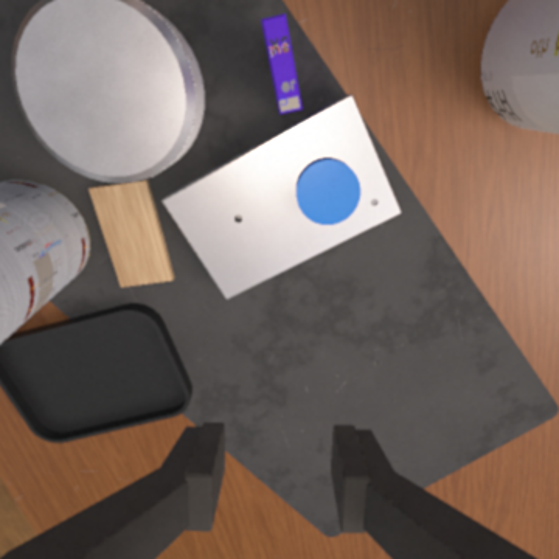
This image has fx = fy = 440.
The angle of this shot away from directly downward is 23°.
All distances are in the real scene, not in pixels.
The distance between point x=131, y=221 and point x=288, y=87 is 13.0 centimetres.
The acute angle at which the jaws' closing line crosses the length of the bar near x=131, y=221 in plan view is 80°.
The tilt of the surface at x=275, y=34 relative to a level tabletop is 1°.
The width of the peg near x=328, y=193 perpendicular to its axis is 3.4 centimetres.
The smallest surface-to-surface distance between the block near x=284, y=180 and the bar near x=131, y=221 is 1.1 centimetres.
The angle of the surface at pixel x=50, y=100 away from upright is 90°.
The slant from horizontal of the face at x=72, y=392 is 0°.
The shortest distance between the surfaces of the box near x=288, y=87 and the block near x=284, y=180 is 0.8 centimetres.
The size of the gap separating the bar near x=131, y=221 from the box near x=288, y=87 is 8.6 centimetres.
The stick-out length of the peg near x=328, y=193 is 1.2 centimetres.
